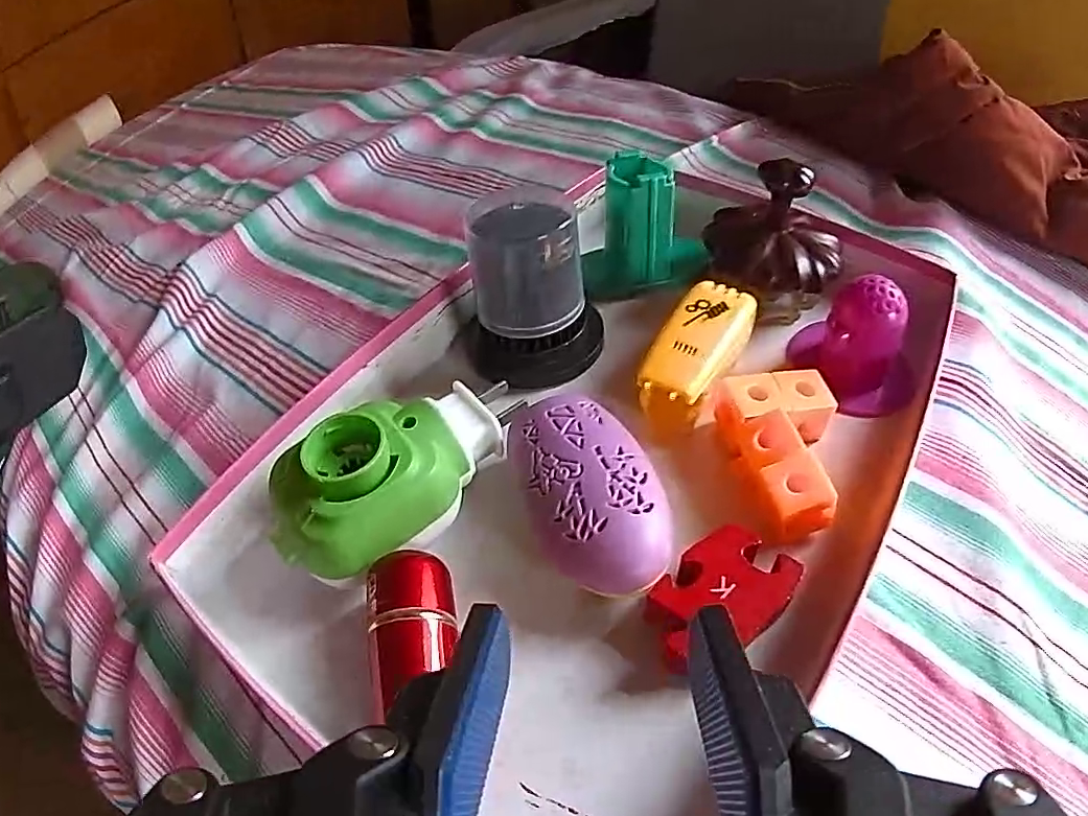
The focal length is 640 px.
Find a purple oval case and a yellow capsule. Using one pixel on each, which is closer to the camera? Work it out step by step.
Purple oval case: pixel (592, 495), depth ~ 18.7 cm
Yellow capsule: pixel (696, 344), depth ~ 22.5 cm
Depths: 18.7 < 22.5
Closer: purple oval case
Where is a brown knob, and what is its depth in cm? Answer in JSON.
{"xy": [774, 245], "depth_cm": 25.7}
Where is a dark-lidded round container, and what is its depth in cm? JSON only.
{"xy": [529, 292], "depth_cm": 22.9}
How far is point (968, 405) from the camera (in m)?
0.244
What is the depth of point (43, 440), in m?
0.243
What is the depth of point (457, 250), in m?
0.327
